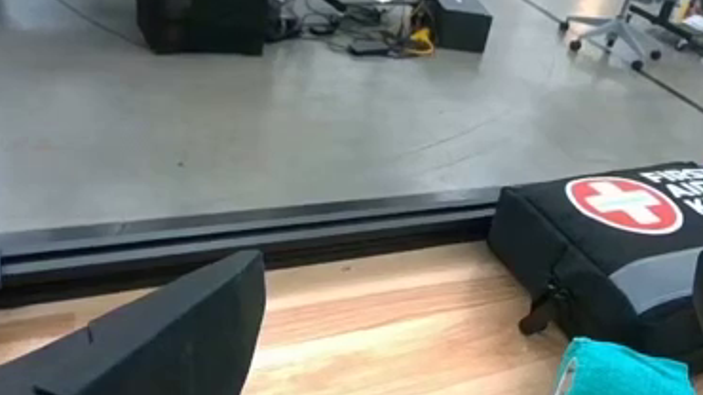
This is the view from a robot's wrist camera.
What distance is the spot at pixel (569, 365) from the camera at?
It's roughly 26.4 centimetres from the lens.
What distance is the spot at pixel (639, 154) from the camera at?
It's roughly 252.5 centimetres from the lens.
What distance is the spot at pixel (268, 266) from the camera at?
It's roughly 34.4 centimetres from the lens.
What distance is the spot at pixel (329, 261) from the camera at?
It's roughly 35.5 centimetres from the lens.
